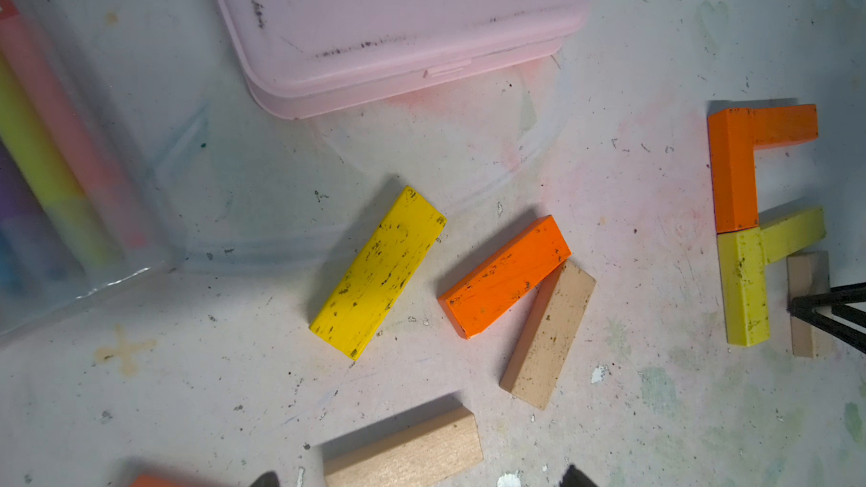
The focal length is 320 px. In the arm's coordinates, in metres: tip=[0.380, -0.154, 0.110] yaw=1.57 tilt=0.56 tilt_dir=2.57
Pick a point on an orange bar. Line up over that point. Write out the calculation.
Orange bar: pixel (788, 124)
Going straight down, the gripper lands at: (367, 385)
Offset right in the image ≈ 0.342 m
Offset up in the image ≈ 0.176 m
Image right, in the arm's axes = (cos(yaw), sin(yaw)) = (cos(1.57), sin(1.57)) = (0.001, 1.000)
Image up, in the arm's axes = (-sin(yaw), cos(yaw)) = (-1.000, 0.001)
Move = offset right × image right + offset up × image up = 0.342 × (0.001, 1.000) + 0.176 × (-1.000, 0.001) = (-0.176, 0.342) m
Target = tip + move = (0.380, -0.154) + (-0.176, 0.342) = (0.204, 0.188) m
Length of the move = √((-0.176)² + 0.342²) = 0.385 m
Already lined up (within 0.02 m)? 0.385 ≥ 0.02, so no
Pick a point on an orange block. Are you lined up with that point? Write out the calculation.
Orange block: pixel (496, 285)
Going straight down, the gripper lands at: (367, 385)
Offset right in the image ≈ 0.075 m
Offset up in the image ≈ 0.053 m
Image right, in the arm's axes = (cos(yaw), sin(yaw)) = (cos(1.57), sin(1.57)) = (0.001, 1.000)
Image up, in the arm's axes = (-sin(yaw), cos(yaw)) = (-1.000, 0.001)
Move = offset right × image right + offset up × image up = 0.075 × (0.001, 1.000) + 0.053 × (-1.000, 0.001) = (-0.053, 0.075) m
Target = tip + move = (0.380, -0.154) + (-0.053, 0.075) = (0.327, -0.079) m
Length of the move = √((-0.053)² + 0.075²) = 0.092 m
Lined up (within 0.02 m)? 0.092 ≥ 0.02, so no
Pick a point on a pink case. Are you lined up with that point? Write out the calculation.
Pink case: pixel (335, 46)
Going straight down, the gripper lands at: (367, 385)
Offset right in the image ≈ -0.018 m
Offset up in the image ≈ 0.156 m
Image right, in the arm's axes = (cos(yaw), sin(yaw)) = (cos(1.57), sin(1.57)) = (0.001, 1.000)
Image up, in the arm's axes = (-sin(yaw), cos(yaw)) = (-1.000, 0.001)
Move = offset right × image right + offset up × image up = -0.018 × (0.001, 1.000) + 0.156 × (-1.000, 0.001) = (-0.156, -0.018) m
Target = tip + move = (0.380, -0.154) + (-0.156, -0.018) = (0.224, -0.172) m
Length of the move = √((-0.156)² + (-0.018)²) = 0.157 m
Lined up (within 0.02 m)? 0.157 ≥ 0.02, so no
